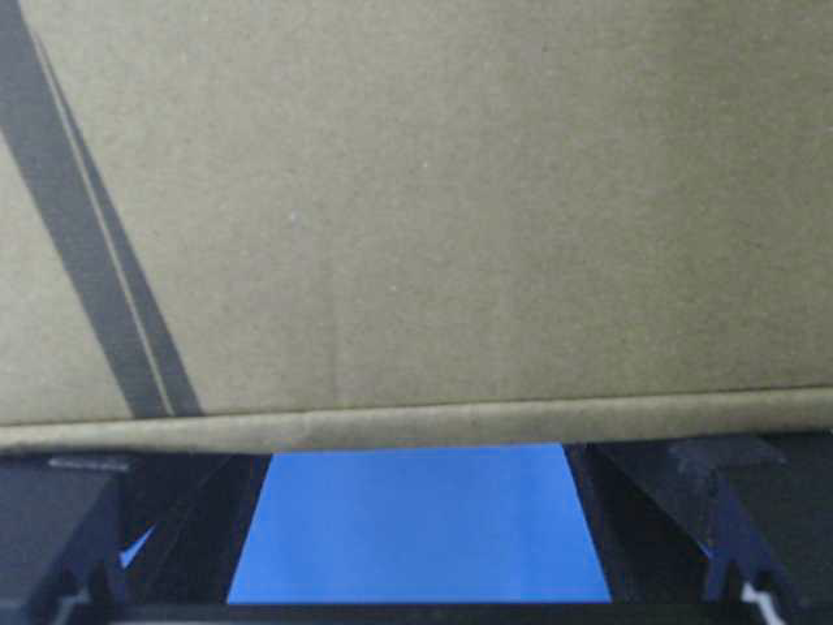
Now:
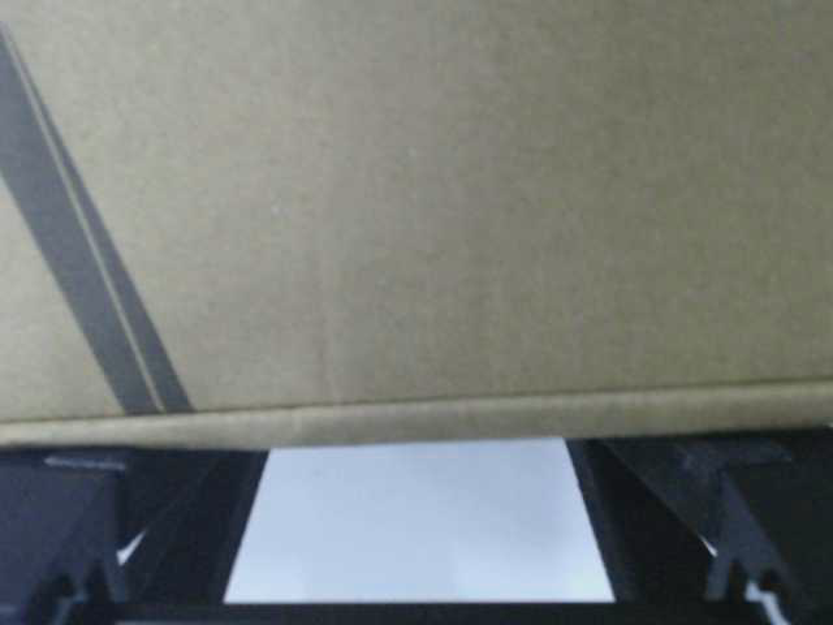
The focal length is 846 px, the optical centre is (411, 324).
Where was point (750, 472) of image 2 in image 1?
on the gripper
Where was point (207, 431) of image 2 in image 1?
moved
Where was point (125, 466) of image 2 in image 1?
on the gripper
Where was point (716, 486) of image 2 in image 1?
on the gripper
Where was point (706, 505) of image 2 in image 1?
on the gripper
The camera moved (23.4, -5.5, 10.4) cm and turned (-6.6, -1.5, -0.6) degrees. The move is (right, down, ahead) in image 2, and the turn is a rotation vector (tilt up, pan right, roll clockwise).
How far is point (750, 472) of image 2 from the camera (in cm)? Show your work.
Match in image 1: it moves with the camera, so can't triangulate
Depth ≈ 8.9 cm
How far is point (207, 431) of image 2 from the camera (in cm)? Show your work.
Match in image 1: it moved, so can't triangulate
Depth ≈ 9.6 cm
